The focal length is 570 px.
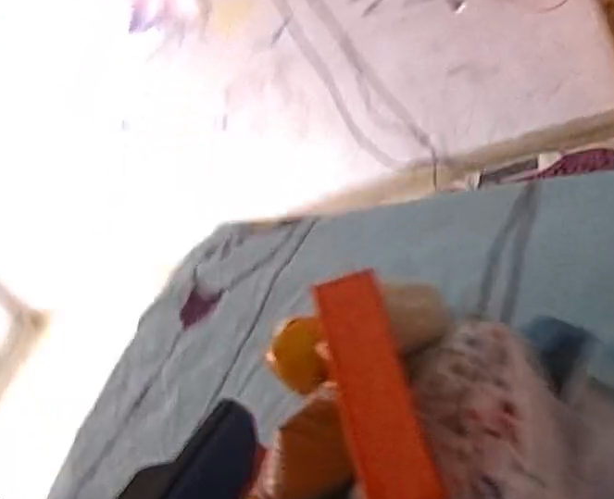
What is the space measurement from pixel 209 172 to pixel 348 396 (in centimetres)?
191.2

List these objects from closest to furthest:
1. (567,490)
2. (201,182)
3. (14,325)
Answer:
(567,490)
(201,182)
(14,325)

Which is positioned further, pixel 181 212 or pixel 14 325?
pixel 14 325

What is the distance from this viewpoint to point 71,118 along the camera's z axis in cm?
209.1

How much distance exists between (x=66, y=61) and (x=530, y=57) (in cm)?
160.6

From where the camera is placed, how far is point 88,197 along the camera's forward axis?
2353mm

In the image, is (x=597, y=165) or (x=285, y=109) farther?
(x=285, y=109)

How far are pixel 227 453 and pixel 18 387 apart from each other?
328.2 cm

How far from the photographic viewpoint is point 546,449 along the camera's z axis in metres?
0.14

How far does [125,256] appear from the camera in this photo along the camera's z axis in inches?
99.21

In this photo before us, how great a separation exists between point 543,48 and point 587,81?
0.515ft

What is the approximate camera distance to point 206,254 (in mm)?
469

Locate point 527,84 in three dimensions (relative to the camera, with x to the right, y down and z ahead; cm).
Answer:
(58.2, -45.8, 143.3)

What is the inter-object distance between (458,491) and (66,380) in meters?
2.67

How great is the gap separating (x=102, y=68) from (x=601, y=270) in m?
1.99

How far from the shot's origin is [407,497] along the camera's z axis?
0.509ft

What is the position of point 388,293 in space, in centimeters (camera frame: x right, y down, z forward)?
(3.4, 1.8, 23.7)

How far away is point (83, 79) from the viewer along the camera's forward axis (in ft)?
6.38

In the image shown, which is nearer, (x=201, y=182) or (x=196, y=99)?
(x=196, y=99)

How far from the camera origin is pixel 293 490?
0.661ft

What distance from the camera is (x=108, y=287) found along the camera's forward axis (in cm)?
273.1

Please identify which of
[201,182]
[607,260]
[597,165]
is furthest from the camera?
[201,182]

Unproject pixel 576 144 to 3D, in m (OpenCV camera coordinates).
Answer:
(0.742, -0.302, 1.454)
